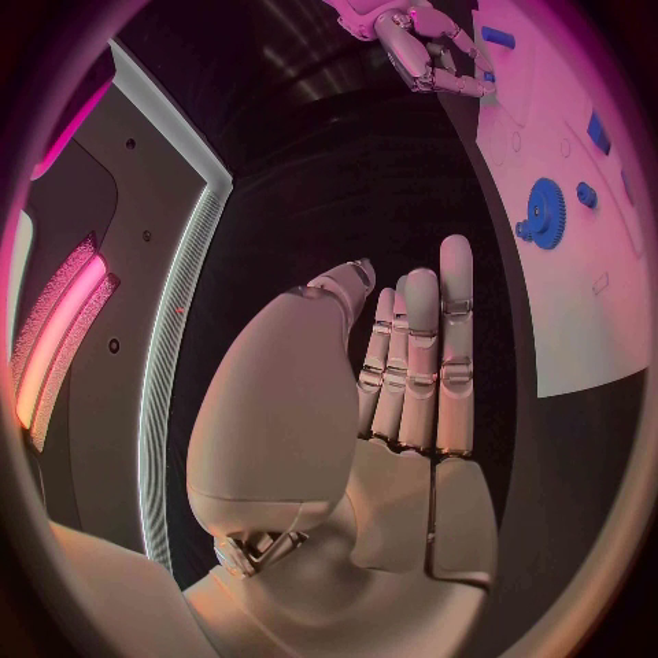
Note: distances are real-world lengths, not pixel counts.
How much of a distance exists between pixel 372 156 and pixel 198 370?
1.461m

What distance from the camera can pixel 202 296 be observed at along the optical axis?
1.175 meters

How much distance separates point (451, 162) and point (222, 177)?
191.7 centimetres

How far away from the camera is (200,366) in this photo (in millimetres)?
1010

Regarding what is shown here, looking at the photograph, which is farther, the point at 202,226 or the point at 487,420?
the point at 202,226

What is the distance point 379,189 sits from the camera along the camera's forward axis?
2.532ft

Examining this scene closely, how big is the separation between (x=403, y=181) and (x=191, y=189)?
1.560 metres

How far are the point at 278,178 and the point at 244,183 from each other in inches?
19.51

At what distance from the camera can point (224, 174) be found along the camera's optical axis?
1426 mm

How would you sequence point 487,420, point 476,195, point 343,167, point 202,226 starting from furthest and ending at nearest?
point 202,226
point 343,167
point 476,195
point 487,420

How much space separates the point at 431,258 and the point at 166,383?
180.0 centimetres

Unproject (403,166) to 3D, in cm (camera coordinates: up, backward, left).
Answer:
(64.8, -75.0, -35.7)

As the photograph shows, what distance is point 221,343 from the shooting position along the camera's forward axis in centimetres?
96.5

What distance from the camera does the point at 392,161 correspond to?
2.561 ft

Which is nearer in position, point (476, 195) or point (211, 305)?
point (476, 195)

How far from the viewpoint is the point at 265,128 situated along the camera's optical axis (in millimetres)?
1111

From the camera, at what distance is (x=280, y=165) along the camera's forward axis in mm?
1169

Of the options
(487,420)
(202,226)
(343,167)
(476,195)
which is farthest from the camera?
(202,226)

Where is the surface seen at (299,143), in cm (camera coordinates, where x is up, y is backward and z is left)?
(114.9, -115.0, 24.6)

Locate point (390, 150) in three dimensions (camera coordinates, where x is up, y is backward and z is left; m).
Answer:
(0.780, -0.803, -0.316)

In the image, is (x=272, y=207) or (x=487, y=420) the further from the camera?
(x=272, y=207)

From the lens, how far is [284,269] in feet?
2.896

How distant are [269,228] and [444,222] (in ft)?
3.032
